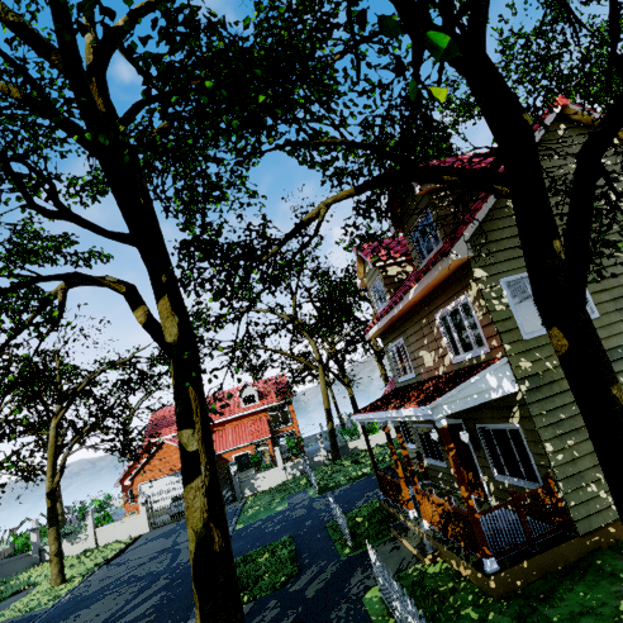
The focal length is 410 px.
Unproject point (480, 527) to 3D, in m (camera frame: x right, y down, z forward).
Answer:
(3.14, 3.98, 7.37)

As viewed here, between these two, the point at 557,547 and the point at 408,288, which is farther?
the point at 408,288

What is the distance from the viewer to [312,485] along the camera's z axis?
25.3 metres

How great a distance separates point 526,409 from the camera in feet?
26.1

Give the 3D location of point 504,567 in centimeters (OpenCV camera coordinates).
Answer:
(348, 460, 715)

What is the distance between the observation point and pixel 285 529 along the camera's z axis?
16785 mm

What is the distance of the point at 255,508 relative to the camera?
23964 mm

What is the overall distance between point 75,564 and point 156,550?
659cm

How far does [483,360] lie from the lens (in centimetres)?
907

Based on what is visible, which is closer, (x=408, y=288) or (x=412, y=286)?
(x=408, y=288)

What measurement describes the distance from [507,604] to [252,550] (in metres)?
11.2

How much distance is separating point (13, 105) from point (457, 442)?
15.5 m

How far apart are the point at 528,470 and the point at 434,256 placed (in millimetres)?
5188

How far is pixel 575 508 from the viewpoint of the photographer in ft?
24.5

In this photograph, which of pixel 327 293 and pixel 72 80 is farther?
pixel 327 293

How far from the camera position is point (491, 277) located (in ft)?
28.2

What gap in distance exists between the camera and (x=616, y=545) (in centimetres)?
736

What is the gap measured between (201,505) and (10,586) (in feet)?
74.3

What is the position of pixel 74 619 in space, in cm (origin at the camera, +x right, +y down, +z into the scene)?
(-807, 1055, 1486)

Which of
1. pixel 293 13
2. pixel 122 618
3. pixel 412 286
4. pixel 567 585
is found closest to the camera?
pixel 567 585

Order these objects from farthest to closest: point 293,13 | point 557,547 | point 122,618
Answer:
point 122,618, point 293,13, point 557,547

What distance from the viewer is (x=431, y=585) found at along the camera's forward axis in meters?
8.33

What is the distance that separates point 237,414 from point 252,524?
79.1 feet
